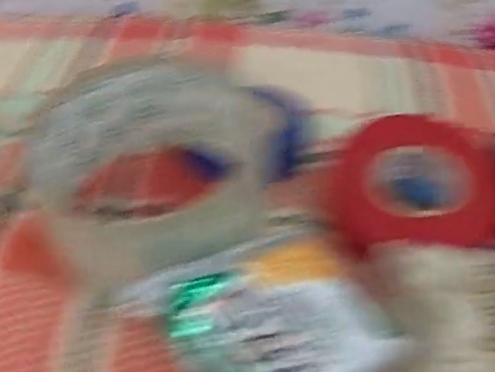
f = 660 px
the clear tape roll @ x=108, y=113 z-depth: 24.9 centimetres.
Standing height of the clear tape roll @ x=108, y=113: 5.0 centimetres.
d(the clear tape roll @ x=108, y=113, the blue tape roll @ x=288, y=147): 7.6 centimetres.
